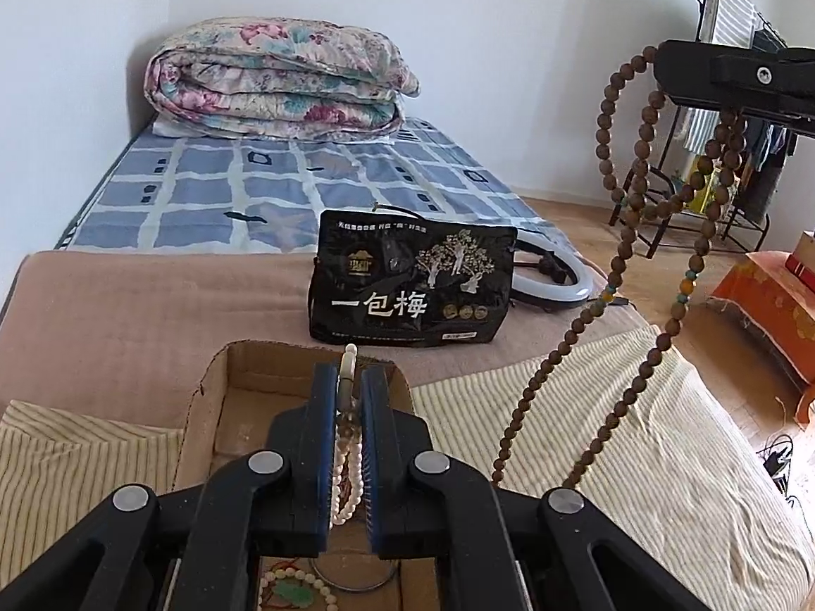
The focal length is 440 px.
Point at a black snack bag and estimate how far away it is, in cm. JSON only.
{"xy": [406, 286], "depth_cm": 48.6}
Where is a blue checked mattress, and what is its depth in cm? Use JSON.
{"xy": [273, 189], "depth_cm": 85.5}
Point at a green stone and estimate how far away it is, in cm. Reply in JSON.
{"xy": [299, 603], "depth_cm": 23.5}
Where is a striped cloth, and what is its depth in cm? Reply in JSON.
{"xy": [643, 504], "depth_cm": 32.9}
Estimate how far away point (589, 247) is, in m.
1.655
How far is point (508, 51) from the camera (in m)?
1.598
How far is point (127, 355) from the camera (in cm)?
41.6
